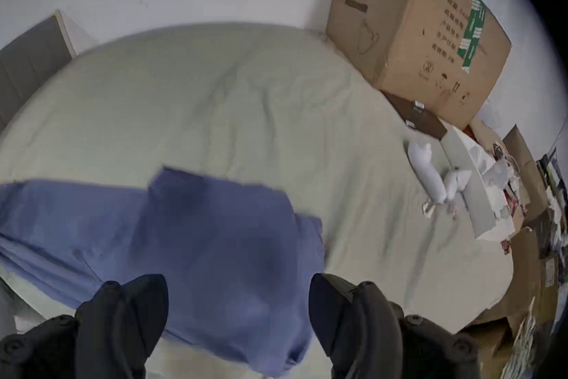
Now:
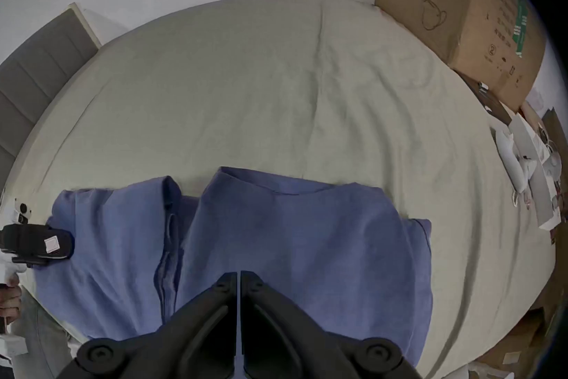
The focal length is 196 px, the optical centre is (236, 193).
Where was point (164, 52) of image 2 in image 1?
[115, 74]
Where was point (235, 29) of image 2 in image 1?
[173, 57]
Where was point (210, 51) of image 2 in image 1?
[144, 77]
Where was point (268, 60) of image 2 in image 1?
[178, 88]
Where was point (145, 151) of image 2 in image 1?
[79, 154]
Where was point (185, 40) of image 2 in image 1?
[134, 63]
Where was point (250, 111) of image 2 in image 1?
[147, 129]
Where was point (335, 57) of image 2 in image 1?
[234, 83]
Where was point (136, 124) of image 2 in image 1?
[79, 134]
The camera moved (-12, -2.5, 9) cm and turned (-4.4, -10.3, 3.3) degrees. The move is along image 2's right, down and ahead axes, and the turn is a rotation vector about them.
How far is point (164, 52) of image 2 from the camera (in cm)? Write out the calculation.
Match in image 1: (115, 74)
Lens distortion: too large to triangulate
Depth by eye ≈ 37.3 cm
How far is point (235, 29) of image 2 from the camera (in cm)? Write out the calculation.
Match in image 1: (173, 57)
Lens distortion: too large to triangulate
Depth by eye ≈ 36.1 cm
